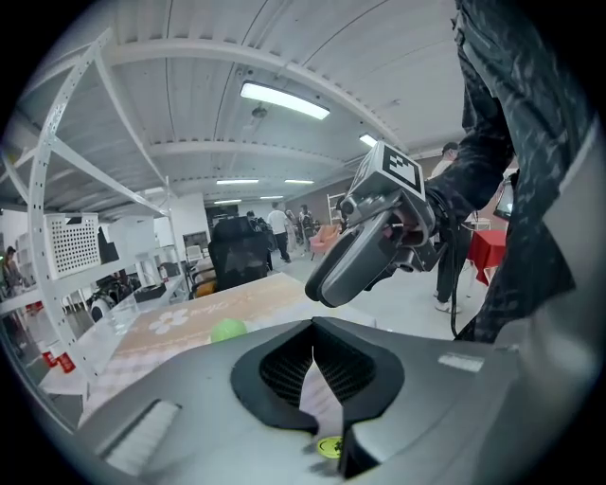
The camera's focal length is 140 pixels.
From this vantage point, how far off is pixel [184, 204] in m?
about 4.08 metres
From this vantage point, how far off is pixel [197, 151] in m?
about 2.05 metres
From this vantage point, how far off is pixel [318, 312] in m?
about 0.42 metres
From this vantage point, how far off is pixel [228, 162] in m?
about 3.23 metres
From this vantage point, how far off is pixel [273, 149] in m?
about 2.94 metres
